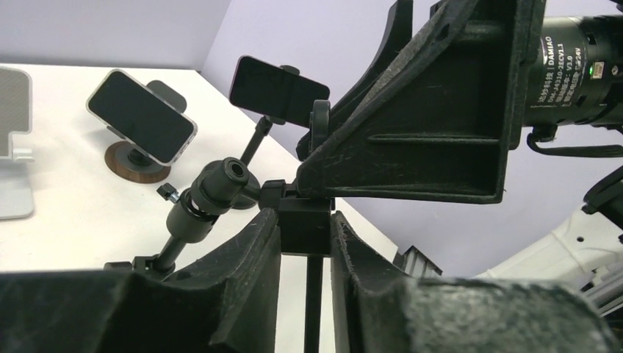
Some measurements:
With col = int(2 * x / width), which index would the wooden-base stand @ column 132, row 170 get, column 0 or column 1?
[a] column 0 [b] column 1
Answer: [a]
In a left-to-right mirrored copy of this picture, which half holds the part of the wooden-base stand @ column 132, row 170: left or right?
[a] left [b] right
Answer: [b]
